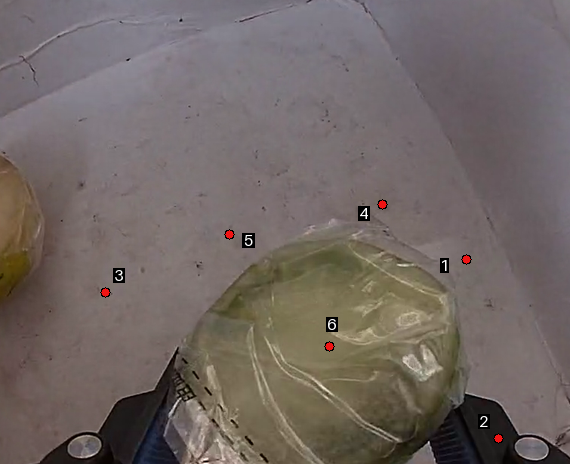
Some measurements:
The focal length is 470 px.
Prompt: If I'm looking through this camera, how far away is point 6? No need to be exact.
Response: 9 cm.

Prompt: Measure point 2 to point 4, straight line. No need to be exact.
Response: 12 cm.

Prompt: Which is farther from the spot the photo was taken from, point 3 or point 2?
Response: Point 3.

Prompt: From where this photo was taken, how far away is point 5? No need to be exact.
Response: 18 cm.

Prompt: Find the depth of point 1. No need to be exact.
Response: 18 cm.

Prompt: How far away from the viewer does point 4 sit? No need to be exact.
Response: 19 cm.

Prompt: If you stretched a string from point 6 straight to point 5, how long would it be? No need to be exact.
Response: 10 cm.

